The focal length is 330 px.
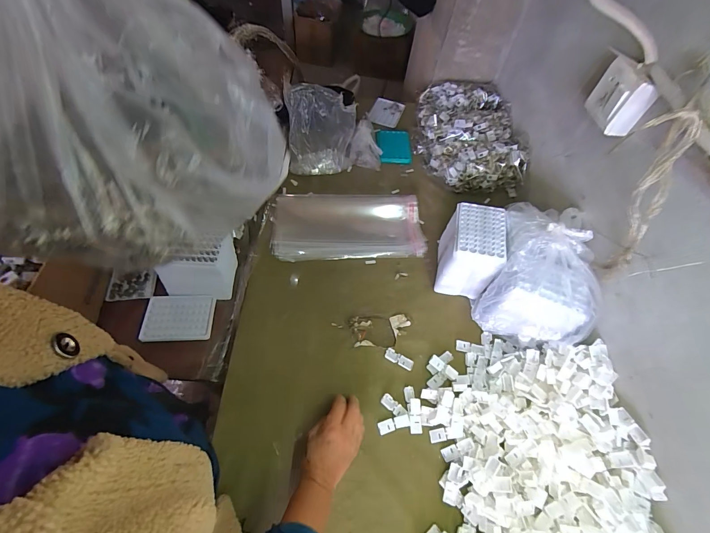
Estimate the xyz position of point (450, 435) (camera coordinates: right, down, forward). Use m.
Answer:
(0.159, 0.282, 0.555)

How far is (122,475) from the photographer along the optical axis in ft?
0.758

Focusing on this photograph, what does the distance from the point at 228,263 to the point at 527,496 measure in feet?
2.069

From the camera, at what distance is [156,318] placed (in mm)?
669

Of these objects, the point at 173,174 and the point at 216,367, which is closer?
the point at 173,174

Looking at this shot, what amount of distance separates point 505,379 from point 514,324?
99 mm

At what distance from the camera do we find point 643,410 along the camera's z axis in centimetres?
49.7

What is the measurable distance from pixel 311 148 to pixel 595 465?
2.785 feet

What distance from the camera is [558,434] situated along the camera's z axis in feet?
1.728

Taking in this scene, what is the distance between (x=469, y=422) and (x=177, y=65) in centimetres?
61.1

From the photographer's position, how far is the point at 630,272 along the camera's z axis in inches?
20.87

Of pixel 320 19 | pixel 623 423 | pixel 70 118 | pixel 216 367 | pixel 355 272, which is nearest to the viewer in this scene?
pixel 70 118

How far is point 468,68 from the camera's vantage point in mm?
975

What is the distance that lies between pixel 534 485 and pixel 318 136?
2.708 feet

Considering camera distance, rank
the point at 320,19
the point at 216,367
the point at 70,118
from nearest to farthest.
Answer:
1. the point at 70,118
2. the point at 216,367
3. the point at 320,19

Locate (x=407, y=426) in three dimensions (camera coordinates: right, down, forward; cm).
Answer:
(8.9, 27.2, 56.7)

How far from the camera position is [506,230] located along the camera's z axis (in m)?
0.618

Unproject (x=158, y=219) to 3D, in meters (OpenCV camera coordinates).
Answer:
(-0.165, -0.040, 0.279)

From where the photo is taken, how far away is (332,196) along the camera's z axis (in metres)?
0.817

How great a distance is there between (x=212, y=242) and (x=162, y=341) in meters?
0.217

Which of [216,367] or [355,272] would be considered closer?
[216,367]

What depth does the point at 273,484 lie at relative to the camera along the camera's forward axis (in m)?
0.518

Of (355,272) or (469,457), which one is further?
(355,272)
